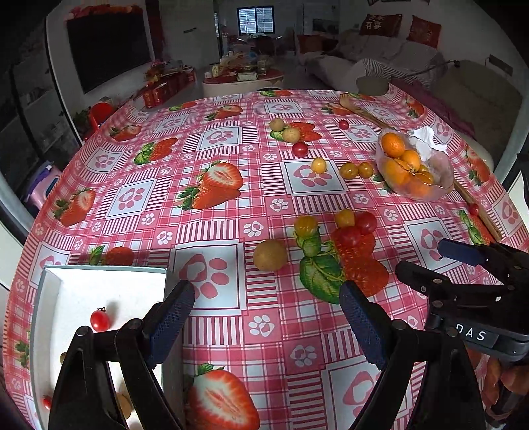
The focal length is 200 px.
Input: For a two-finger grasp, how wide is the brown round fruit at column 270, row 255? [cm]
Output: 2.9
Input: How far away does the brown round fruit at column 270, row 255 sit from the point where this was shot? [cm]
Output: 15.9
